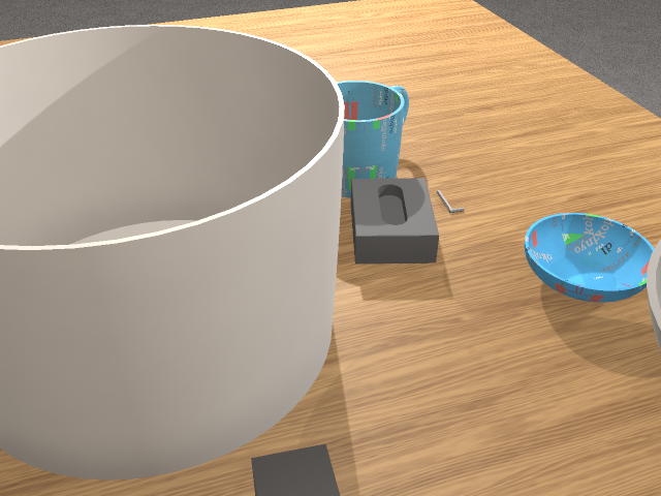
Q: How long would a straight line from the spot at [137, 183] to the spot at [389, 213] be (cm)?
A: 19.3 cm.
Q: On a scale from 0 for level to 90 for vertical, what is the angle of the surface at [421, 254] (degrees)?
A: 90°.
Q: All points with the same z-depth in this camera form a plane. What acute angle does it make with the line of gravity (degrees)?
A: 37°.
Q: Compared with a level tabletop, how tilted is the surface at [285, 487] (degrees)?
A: 0°.
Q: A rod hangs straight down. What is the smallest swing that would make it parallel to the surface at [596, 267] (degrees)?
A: 89°.
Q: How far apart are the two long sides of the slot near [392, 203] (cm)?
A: 1.9 cm.
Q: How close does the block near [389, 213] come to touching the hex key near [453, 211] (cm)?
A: 1.7 cm.
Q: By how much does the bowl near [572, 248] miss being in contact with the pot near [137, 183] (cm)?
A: 13.6 cm.
